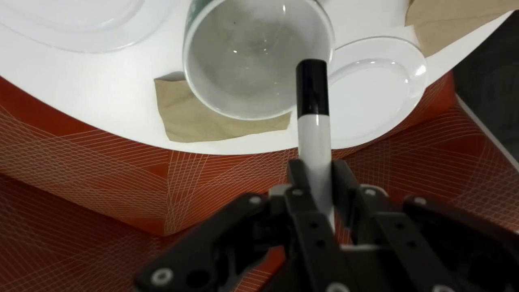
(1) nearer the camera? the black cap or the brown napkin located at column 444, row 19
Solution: black cap
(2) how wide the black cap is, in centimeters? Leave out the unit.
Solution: 1.8
